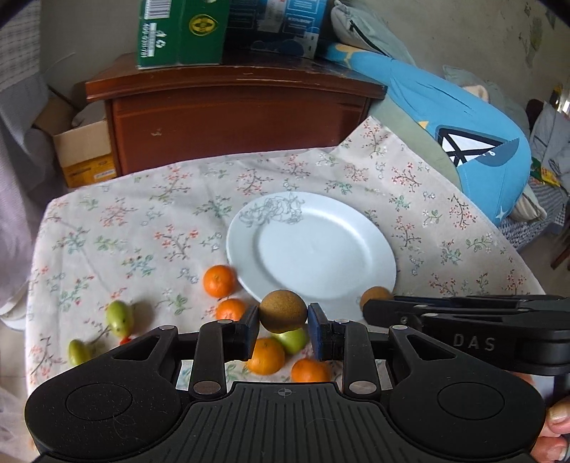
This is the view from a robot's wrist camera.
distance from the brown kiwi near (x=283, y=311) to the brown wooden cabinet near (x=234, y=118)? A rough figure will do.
33 cm

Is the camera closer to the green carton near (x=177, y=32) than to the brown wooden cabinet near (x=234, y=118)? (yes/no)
yes

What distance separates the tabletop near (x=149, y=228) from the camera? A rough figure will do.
30 cm

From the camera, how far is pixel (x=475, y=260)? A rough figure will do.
33 cm

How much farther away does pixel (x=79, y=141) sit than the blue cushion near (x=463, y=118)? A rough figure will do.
6 cm

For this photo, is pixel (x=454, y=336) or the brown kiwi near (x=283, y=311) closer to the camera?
pixel (x=454, y=336)

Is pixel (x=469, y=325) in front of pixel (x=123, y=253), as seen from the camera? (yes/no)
yes

